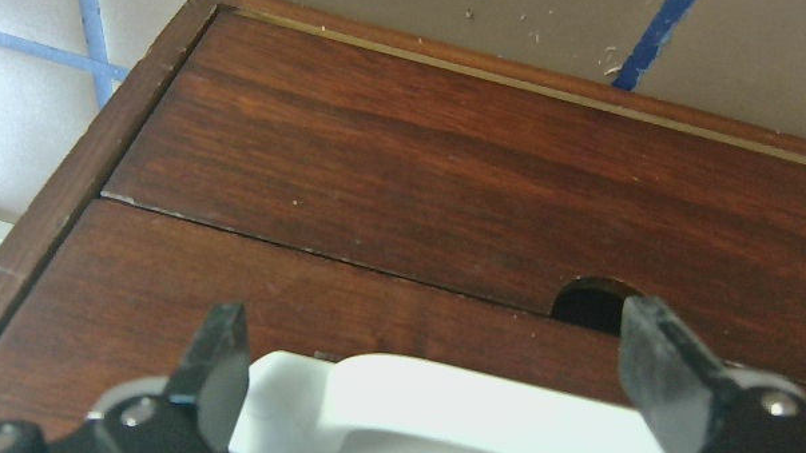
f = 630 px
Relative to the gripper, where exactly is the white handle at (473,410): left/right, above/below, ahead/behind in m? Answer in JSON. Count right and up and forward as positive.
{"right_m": 0.013, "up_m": -0.041, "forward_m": 0.016}
